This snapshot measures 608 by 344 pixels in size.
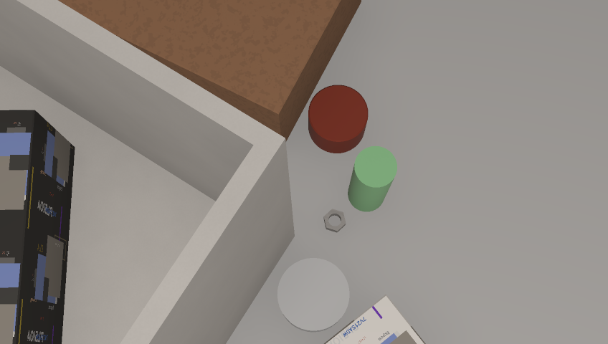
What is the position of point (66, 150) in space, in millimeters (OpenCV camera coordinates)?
(-151, -13, 482)

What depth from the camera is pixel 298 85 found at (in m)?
0.45

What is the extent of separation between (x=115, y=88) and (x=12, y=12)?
52mm

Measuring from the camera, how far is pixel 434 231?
0.49 m

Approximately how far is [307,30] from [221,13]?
52 millimetres

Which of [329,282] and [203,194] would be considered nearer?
[329,282]

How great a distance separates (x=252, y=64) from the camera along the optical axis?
44.0 centimetres

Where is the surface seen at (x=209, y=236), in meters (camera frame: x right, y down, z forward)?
(-0.033, 0.023, 0.267)

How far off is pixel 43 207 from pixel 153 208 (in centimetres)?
7.5

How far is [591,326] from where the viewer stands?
18.69 inches

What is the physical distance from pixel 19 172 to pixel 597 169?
0.36m

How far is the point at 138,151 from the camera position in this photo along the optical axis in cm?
49.3

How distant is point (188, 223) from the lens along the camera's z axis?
0.49m

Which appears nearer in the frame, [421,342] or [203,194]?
[421,342]

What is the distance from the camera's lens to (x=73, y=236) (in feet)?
1.60

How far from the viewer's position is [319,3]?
1.475ft

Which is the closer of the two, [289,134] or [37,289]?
[37,289]
